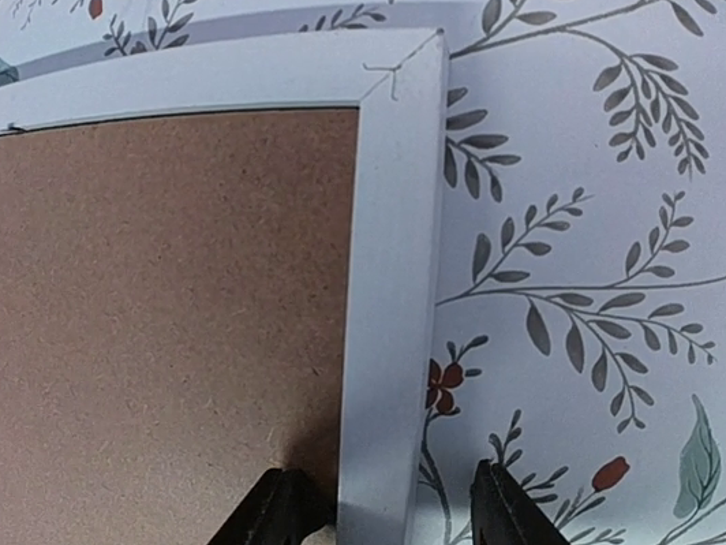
Give the up/down error between the gripper's forward axis and the brown board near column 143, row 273, measured in the wrist camera view.
A: down by 0.04 m
B: up by 0.04 m
B

Tell me how much farther the gripper must advance to line up with the brown board.
A: 0.02 m
B: 0.01 m
C: 0.03 m
C

Do I correct left or right to get aligned with the brown board?
A: left
B: right
A

